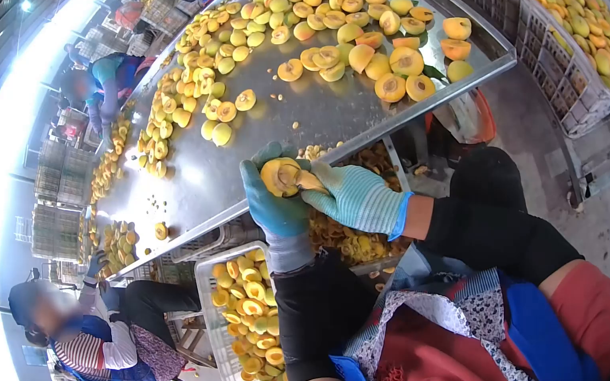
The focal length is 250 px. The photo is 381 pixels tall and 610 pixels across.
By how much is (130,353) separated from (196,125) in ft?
2.909

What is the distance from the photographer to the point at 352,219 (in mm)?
308

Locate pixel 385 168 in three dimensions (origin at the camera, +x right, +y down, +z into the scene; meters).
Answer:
(0.231, -0.062, 0.676)

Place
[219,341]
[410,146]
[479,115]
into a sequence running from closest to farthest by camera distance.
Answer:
[479,115], [410,146], [219,341]

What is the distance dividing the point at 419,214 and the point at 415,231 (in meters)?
0.022

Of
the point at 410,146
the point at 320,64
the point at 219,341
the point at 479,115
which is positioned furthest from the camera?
the point at 219,341

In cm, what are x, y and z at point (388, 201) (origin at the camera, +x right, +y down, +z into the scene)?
(10.5, 1.4, 29.6)

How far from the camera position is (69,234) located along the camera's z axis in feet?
5.052

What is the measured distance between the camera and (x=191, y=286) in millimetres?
1098

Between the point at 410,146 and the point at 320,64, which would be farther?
the point at 410,146

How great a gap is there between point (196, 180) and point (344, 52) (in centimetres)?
53.4

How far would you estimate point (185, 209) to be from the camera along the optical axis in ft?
2.234

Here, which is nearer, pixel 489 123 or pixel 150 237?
pixel 489 123

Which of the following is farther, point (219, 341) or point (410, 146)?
point (219, 341)

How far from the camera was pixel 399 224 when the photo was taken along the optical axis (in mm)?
281

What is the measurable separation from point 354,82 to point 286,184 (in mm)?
298

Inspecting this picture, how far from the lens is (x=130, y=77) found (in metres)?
1.235

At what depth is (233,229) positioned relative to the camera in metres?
0.801

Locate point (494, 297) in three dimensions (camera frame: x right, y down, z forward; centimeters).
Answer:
(19.5, 11.0, 17.7)

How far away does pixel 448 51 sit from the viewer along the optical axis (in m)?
0.348

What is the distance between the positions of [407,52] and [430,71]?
0.195 feet

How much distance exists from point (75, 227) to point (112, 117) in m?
1.477

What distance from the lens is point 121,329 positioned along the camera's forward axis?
61.9cm
